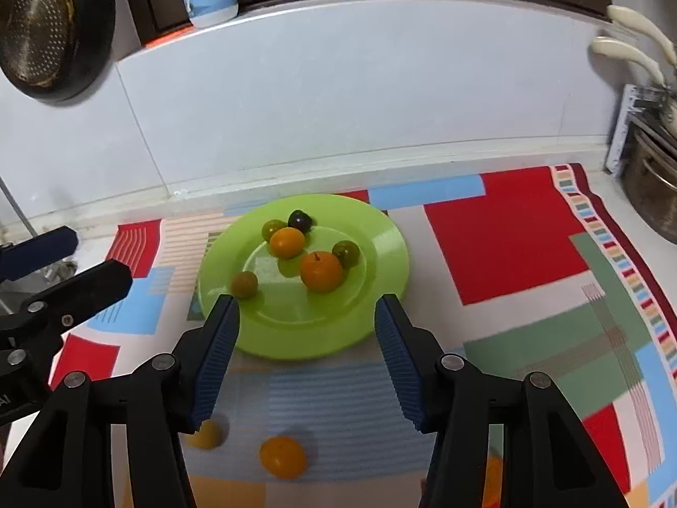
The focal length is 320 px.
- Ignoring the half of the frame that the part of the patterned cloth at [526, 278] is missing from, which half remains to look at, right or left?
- right
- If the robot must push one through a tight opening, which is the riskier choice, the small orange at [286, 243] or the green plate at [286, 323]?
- the green plate
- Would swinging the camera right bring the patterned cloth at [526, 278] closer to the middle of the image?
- yes
